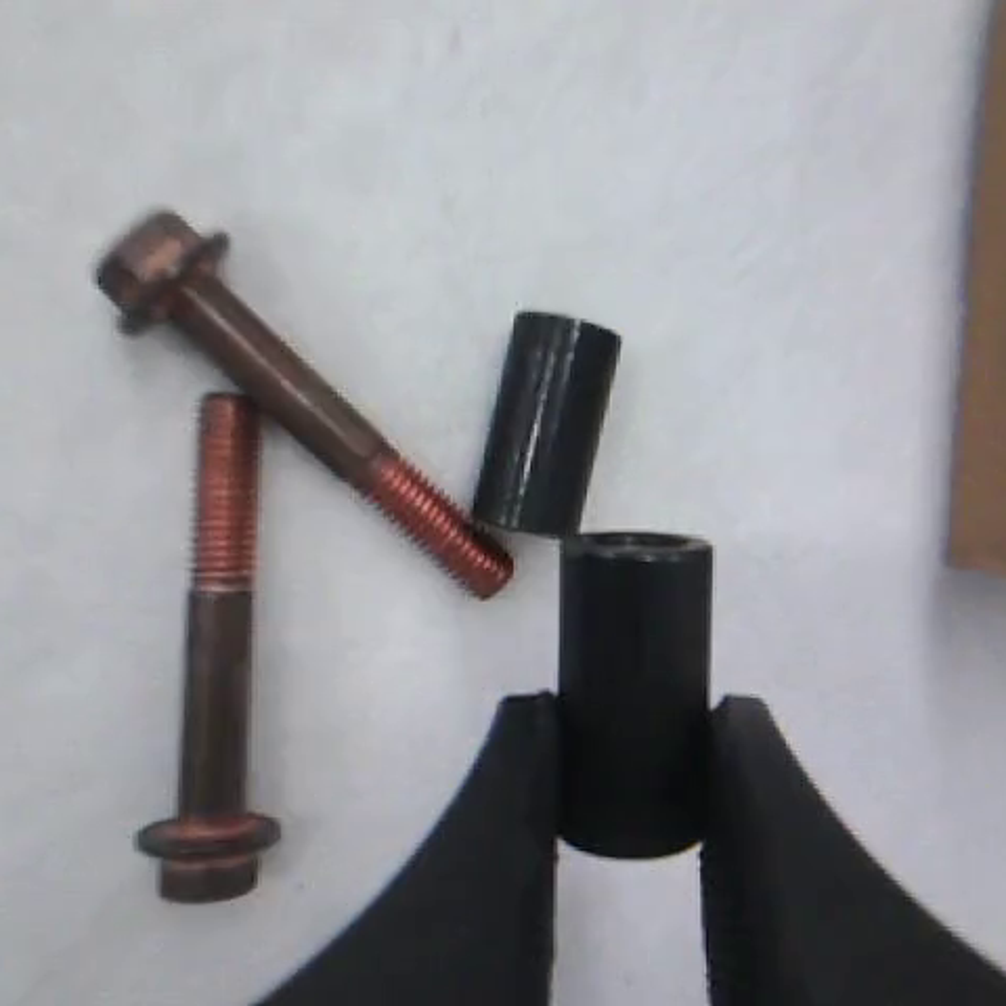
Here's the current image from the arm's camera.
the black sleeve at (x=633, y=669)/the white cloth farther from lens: the white cloth
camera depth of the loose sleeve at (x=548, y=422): 16.0 cm
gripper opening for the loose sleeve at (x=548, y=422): 1.7 cm
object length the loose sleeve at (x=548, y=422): 3.4 cm
